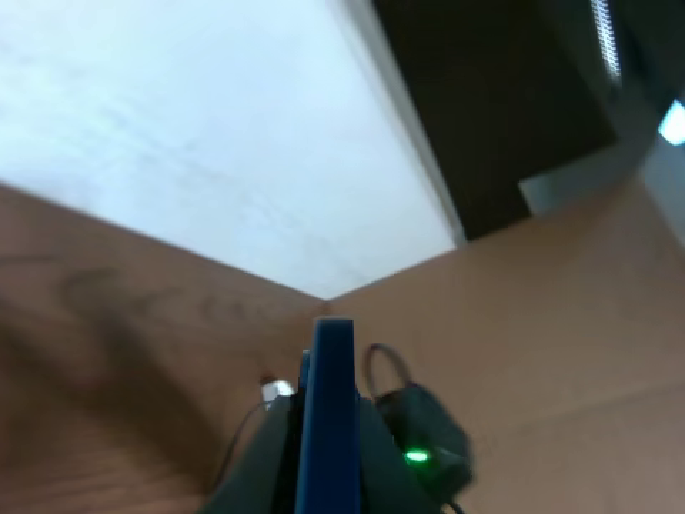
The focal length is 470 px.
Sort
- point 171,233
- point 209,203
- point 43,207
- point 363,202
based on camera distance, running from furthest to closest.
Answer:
point 363,202
point 171,233
point 209,203
point 43,207

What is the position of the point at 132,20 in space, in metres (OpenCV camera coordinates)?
(-0.154, -0.173, 0.332)

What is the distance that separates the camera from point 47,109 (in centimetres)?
38.3

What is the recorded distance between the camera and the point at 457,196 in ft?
2.905

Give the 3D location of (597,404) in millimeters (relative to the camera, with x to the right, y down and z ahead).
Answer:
(497, 289, 914)

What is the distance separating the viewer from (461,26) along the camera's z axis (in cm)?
51.9

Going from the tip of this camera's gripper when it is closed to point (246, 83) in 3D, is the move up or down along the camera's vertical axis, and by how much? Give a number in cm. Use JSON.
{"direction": "up", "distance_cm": 19.3}

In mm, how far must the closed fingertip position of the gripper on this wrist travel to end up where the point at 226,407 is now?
600

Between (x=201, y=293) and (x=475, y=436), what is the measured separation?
658 millimetres

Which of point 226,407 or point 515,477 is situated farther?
point 515,477

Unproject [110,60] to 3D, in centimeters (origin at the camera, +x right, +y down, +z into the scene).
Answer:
(-18.3, -15.5, 35.8)

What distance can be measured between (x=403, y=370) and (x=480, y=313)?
219 millimetres

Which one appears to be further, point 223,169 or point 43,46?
point 223,169

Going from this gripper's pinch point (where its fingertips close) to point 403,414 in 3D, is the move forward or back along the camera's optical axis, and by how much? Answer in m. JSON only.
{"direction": "forward", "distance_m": 0.181}

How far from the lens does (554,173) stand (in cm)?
94.7

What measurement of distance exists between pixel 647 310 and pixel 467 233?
38.4cm

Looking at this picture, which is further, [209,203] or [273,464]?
[209,203]

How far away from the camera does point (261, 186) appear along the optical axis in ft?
1.914

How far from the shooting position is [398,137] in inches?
22.89

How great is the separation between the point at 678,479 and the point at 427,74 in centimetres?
84.0

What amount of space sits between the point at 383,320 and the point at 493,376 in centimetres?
27.9

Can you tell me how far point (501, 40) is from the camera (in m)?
0.560

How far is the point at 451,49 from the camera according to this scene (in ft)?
1.788

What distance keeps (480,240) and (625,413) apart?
17.48 inches

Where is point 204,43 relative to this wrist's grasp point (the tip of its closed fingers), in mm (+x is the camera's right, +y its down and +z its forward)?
(-107, -206, 273)

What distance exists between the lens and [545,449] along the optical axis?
3.051 feet

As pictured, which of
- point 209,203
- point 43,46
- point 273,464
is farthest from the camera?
point 209,203
